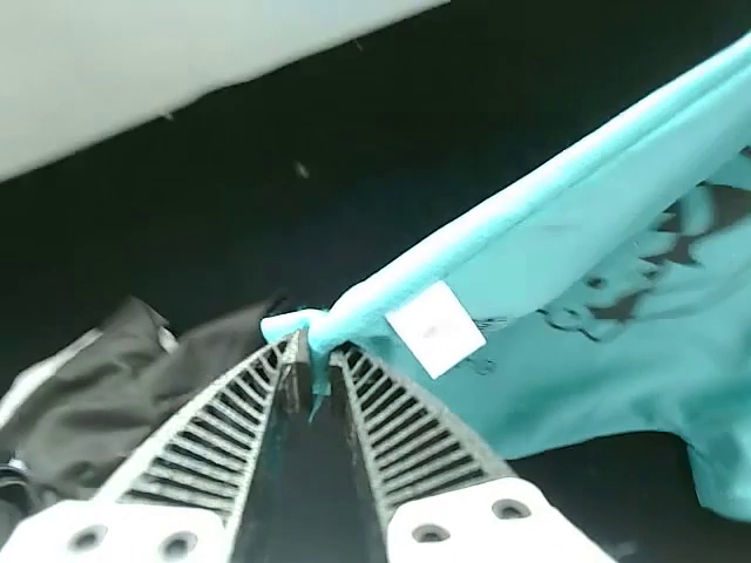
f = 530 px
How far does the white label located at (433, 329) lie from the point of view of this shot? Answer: roughly 13 cm
